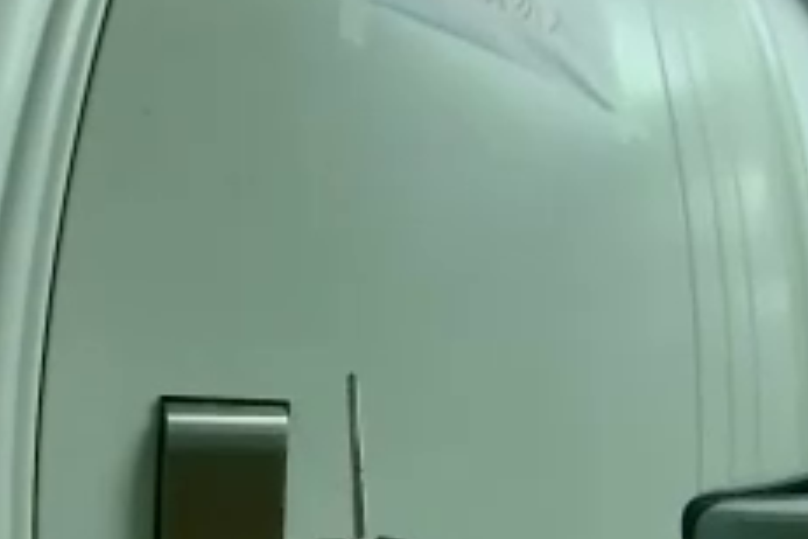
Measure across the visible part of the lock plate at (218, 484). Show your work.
Actual span ≈ 6.7 cm
Opposite edges: (155, 484), (285, 484)
Span in pixels = 285 − 155 = 130 px
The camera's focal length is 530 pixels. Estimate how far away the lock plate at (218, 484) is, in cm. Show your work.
Distance = focal length × actual span ÷ span in pixels = 530 × 6.7 ÷ 130 = 27.3 cm
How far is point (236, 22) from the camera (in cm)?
31.0
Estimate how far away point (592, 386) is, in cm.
40.6
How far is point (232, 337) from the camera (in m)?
0.282
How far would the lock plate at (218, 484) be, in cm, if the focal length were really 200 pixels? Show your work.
Distance = focal length × actual span ÷ span in pixels = 200 × 6.7 ÷ 130 = 10.3 cm
